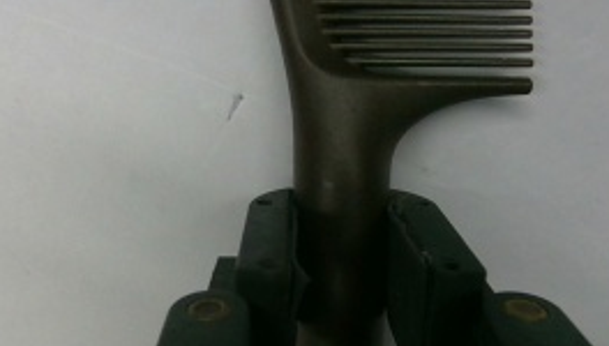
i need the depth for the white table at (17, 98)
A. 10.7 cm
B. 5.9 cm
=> A. 10.7 cm
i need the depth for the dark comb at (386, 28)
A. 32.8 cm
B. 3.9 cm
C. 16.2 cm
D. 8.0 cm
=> D. 8.0 cm
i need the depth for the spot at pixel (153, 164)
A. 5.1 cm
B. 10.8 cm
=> B. 10.8 cm
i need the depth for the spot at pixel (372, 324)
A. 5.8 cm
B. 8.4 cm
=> B. 8.4 cm
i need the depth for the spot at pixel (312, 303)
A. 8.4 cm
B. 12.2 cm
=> A. 8.4 cm
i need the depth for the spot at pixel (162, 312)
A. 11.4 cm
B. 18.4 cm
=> A. 11.4 cm
